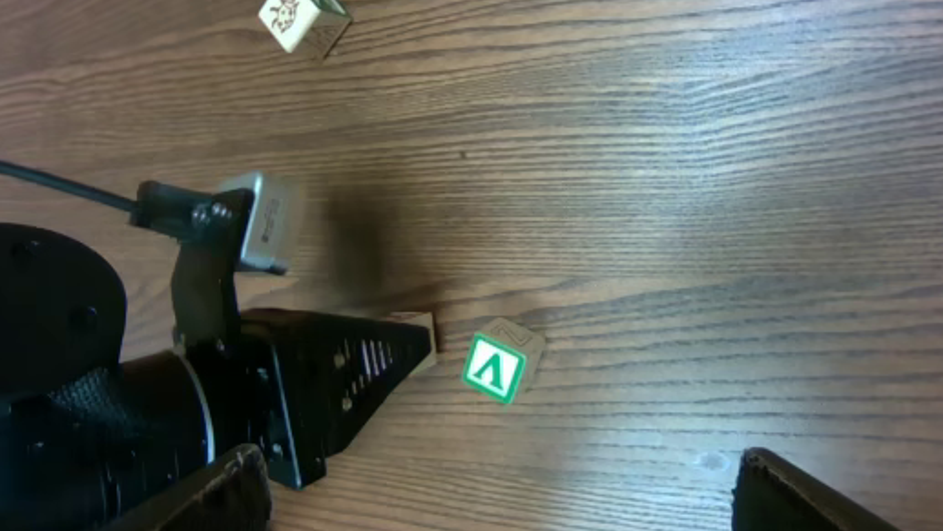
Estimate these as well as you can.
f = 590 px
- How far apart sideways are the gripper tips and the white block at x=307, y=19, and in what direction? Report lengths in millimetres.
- 101 millimetres left or so.
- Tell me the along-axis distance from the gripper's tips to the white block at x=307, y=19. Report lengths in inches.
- 10.2 inches forward.
